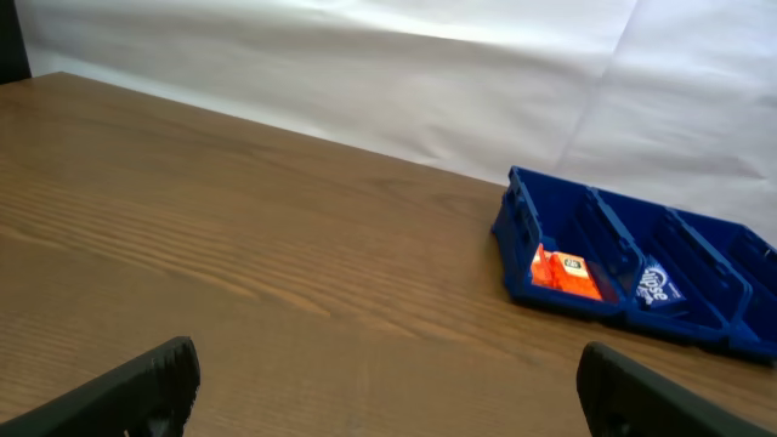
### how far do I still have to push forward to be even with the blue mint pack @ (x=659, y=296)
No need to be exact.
Roughly 25 centimetres ahead of the tips.

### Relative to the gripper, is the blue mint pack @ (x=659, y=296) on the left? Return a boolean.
False

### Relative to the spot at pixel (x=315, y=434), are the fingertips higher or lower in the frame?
In the frame, the fingertips appear higher than the spot at pixel (x=315, y=434).

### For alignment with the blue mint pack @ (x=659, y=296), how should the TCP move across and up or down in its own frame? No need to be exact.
Go 25 centimetres to the right and 16 centimetres down.

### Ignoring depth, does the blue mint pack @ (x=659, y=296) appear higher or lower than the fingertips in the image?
The blue mint pack @ (x=659, y=296) is higher in the image.

